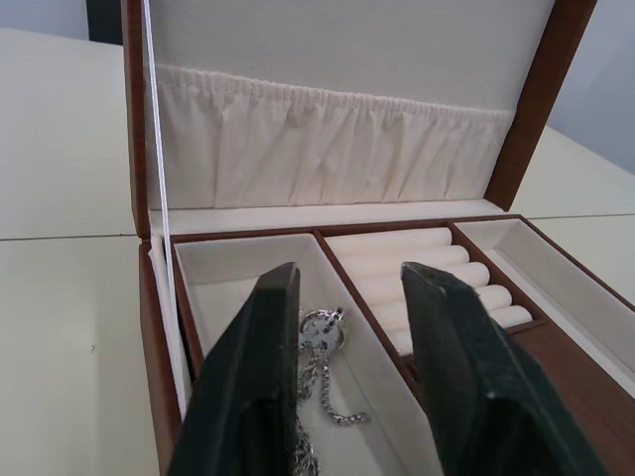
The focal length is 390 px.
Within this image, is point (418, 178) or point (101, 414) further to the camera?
point (418, 178)

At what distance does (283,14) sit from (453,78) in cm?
10.6

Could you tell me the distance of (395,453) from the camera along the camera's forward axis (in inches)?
5.09

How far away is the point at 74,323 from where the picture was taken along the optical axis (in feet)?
0.583

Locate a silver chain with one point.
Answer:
[323, 369]

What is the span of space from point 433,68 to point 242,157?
0.382ft

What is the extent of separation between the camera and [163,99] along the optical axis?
0.529ft

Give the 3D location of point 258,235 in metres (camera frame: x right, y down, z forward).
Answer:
(-0.026, -0.001, 0.168)

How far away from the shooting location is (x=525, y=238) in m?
0.239

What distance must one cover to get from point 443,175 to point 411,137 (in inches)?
1.58

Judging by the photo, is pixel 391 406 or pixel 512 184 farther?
pixel 512 184

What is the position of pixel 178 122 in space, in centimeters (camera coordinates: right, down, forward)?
(-6.0, -4.9, 16.8)

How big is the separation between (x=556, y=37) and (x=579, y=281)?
0.448 feet

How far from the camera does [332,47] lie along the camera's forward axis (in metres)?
0.187

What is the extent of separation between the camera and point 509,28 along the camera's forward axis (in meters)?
0.217

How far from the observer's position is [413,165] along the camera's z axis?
23.6 cm

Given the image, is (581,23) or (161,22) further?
(581,23)

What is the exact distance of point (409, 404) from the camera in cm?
12.4
